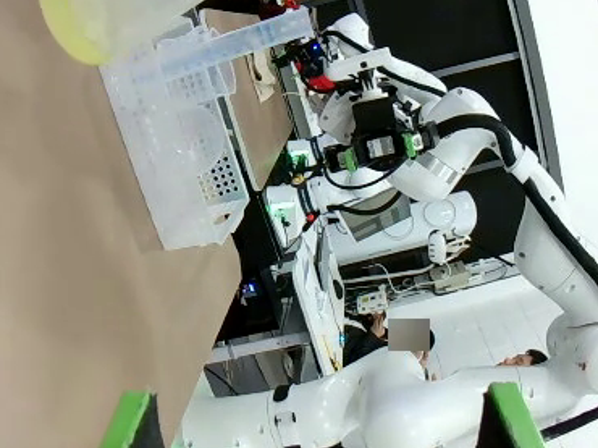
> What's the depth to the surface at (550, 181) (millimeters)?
808
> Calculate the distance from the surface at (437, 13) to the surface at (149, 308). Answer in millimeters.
4520
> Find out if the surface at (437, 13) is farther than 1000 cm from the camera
No.
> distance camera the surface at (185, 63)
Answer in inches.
26.4
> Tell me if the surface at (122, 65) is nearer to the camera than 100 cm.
Yes.
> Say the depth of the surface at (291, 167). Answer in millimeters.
2605
